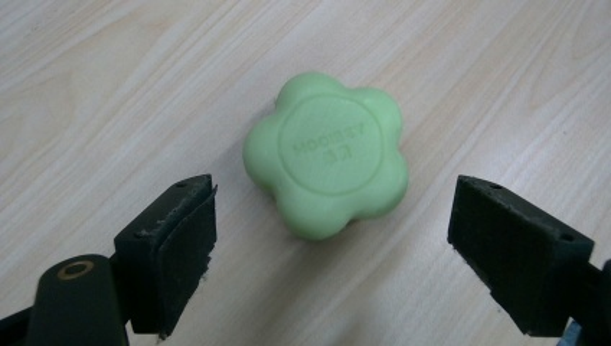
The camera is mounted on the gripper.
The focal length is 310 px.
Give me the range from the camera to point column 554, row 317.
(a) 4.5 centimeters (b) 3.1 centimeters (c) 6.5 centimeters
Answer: (c)
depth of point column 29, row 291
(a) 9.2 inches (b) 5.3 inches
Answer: (b)
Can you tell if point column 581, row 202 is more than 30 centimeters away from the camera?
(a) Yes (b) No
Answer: (b)
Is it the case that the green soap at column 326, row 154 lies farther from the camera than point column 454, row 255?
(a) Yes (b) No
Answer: (b)
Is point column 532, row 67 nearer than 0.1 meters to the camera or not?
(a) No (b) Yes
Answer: (a)
